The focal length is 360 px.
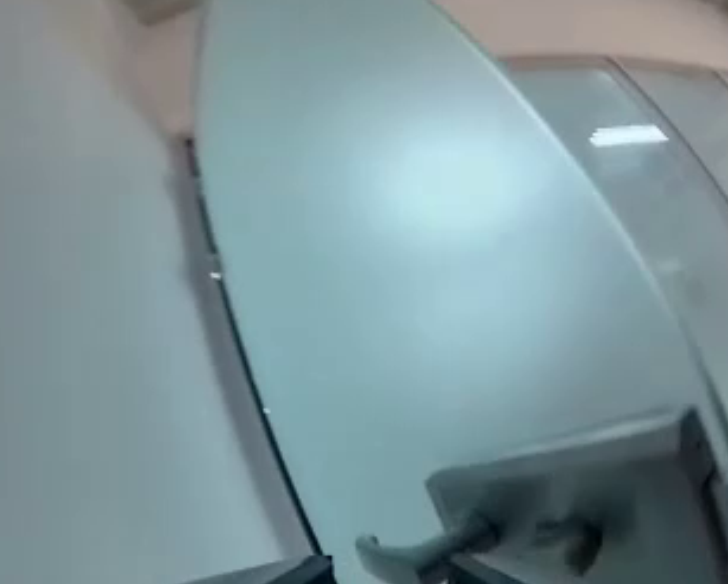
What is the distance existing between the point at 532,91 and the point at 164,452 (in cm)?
175.7

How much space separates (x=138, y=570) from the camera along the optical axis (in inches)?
11.70

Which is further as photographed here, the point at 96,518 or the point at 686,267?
the point at 686,267

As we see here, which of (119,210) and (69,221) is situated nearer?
(69,221)

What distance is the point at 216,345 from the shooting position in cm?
93.4

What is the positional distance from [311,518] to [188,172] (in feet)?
3.907

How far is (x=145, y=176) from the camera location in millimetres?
913

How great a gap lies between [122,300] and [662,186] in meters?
1.786

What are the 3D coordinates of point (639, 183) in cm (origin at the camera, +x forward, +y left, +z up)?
(120.4, -104.7, 47.5)

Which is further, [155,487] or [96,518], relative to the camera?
[155,487]

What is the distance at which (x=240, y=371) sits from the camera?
93.3 centimetres

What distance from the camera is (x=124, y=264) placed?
63.3 cm

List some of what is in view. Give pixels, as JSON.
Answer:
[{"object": "lever", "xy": [420, 549]}]

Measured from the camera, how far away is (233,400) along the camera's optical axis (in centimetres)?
86.9

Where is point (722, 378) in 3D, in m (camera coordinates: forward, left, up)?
(0.881, -1.232, -0.225)

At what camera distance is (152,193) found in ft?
3.042

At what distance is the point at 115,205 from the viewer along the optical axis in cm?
67.7

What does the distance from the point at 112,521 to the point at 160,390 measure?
11.19 inches
